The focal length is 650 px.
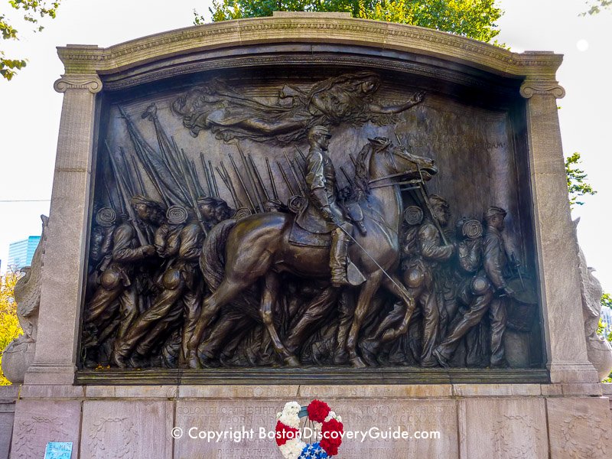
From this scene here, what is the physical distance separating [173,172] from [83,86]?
2.04 m

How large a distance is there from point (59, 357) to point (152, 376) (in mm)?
1426

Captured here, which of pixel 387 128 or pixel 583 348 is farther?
pixel 387 128

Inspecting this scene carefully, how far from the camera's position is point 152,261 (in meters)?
10.8

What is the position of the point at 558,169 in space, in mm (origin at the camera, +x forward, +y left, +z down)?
(10586, -4104, -978)

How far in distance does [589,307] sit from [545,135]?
2.88 m

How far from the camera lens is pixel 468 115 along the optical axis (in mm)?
12055

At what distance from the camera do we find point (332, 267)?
968cm

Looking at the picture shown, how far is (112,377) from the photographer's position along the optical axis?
955 cm

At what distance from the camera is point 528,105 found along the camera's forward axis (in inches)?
435

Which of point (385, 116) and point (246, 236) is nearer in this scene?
point (246, 236)

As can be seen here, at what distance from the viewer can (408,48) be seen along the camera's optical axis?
11180mm

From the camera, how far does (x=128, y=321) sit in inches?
415

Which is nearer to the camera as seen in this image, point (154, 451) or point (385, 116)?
point (154, 451)

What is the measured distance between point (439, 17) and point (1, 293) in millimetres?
20570

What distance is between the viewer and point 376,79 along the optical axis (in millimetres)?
11633

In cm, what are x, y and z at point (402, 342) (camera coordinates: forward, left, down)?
(1070, -158, 186)

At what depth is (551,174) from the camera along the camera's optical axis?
10578 mm

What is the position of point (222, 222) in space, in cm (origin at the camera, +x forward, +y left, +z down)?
(1044, 133, -12)

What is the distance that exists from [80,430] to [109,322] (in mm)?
2101

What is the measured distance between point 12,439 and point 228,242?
4.12 metres
